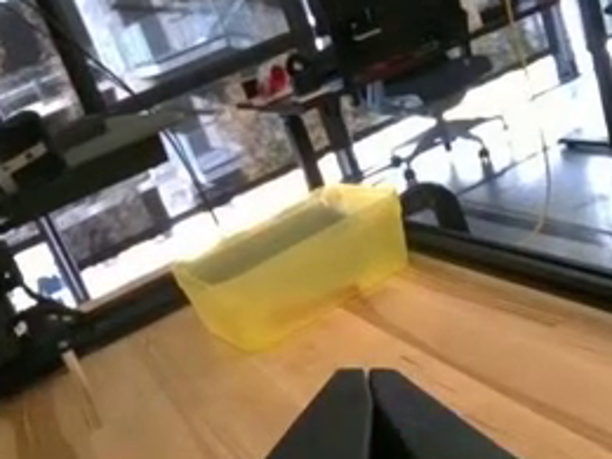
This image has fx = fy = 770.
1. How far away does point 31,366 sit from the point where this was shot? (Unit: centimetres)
71.9
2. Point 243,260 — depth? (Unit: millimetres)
725
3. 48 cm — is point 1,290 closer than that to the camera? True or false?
False.
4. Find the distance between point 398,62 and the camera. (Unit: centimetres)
245.2
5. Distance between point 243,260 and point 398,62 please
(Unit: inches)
72.8
